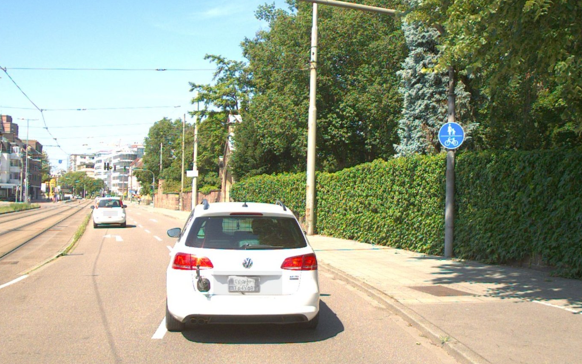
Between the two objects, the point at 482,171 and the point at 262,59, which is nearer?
the point at 482,171

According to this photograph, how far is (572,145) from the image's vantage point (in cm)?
1279

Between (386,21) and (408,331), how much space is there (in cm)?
477

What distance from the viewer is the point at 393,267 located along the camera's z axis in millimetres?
13342

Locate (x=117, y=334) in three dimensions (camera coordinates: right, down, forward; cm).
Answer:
(-191, 160, 751)

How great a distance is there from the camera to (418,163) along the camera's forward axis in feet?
59.6

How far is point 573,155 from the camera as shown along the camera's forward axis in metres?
12.6

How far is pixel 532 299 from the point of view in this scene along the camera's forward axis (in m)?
9.36

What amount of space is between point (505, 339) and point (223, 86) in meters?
41.5

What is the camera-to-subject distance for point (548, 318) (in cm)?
808

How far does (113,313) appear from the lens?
29.4 ft

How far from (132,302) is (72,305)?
31.8 inches

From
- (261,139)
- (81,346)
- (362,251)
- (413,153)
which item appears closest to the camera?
(81,346)

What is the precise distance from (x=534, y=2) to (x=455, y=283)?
5.16 m

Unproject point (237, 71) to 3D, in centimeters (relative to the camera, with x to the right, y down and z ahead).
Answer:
(-379, -745, 4868)

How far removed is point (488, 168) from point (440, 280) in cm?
405

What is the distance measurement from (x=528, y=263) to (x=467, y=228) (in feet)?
7.38

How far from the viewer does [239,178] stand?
42.1 m

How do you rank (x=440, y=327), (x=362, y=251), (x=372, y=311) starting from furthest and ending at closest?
(x=362, y=251)
(x=372, y=311)
(x=440, y=327)

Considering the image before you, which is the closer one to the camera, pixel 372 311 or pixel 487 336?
pixel 487 336

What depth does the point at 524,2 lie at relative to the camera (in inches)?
295

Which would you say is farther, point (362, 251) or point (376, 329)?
point (362, 251)

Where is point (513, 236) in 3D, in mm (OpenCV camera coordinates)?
(4565, 1060, 14074)
